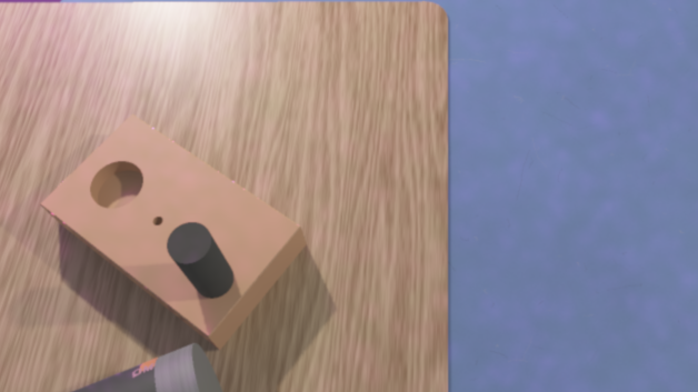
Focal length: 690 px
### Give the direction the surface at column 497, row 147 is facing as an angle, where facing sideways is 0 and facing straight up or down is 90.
Approx. 90°.

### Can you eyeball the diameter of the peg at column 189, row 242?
Approx. 0.02 m.

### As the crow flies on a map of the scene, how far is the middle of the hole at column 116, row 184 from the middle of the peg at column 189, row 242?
Approx. 0.07 m.

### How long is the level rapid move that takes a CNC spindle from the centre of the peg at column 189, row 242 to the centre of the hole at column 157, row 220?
Approx. 0.04 m.

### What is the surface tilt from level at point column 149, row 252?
Approx. 0°.

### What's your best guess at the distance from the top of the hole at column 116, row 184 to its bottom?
Approx. 0.01 m.

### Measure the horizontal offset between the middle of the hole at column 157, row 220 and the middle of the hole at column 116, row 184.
Approx. 0.03 m.

